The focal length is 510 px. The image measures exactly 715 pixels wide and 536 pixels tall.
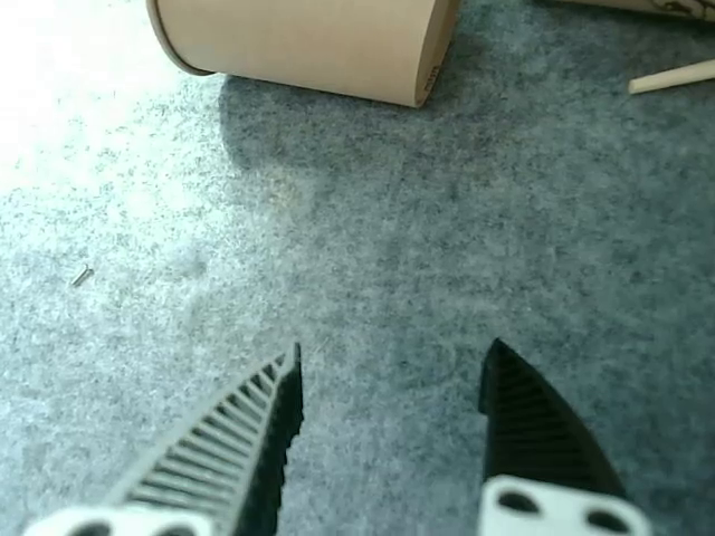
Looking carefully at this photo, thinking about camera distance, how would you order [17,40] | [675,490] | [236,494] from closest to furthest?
[236,494] → [675,490] → [17,40]

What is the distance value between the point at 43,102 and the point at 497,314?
0.201 meters

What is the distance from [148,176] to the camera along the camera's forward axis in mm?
193

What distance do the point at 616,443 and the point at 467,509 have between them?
1.70 inches

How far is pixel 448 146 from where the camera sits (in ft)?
0.517

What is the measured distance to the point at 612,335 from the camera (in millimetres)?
138

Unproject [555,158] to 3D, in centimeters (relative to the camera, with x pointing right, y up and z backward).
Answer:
(6.2, 3.1, -15.1)

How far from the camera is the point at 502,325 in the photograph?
143 mm

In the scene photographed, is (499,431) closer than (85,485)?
Yes

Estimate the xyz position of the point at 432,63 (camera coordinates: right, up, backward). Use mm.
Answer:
(27, 62, -160)

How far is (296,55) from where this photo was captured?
0.153 metres

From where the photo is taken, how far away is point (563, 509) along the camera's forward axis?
7.1cm

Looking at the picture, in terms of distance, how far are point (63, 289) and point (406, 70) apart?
14.5 cm

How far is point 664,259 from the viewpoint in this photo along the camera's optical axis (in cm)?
14.0

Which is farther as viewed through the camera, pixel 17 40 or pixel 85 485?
pixel 17 40

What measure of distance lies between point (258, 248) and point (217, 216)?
21mm

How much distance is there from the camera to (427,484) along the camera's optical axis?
14.3 centimetres

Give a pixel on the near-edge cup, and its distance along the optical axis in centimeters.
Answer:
(301,45), 14.8 centimeters
